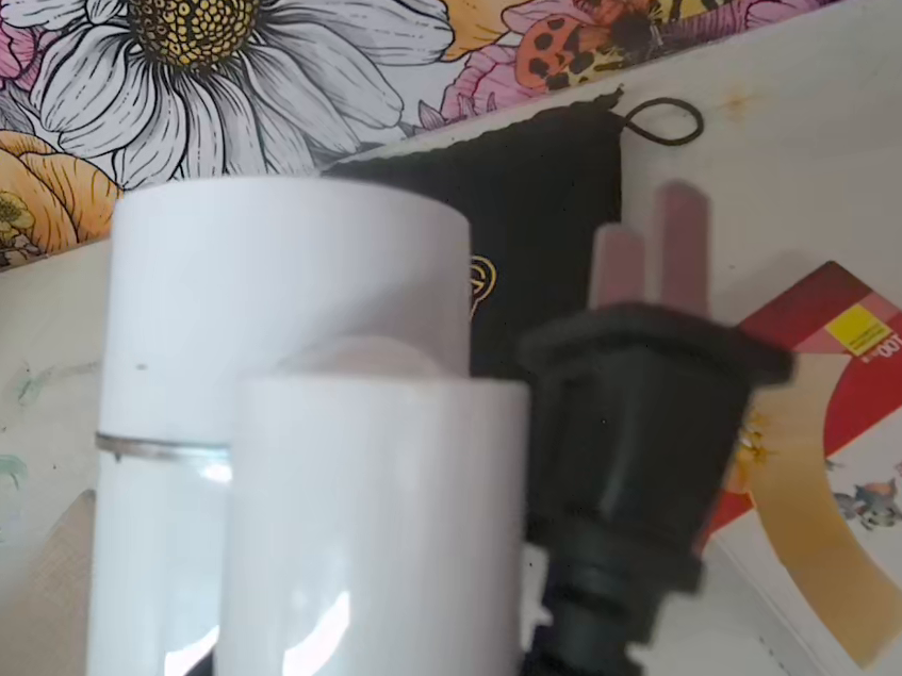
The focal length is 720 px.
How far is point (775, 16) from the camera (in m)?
0.453
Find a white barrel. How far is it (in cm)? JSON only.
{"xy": [366, 655], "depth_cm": 6.7}
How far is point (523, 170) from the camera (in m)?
0.406
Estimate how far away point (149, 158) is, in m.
0.574
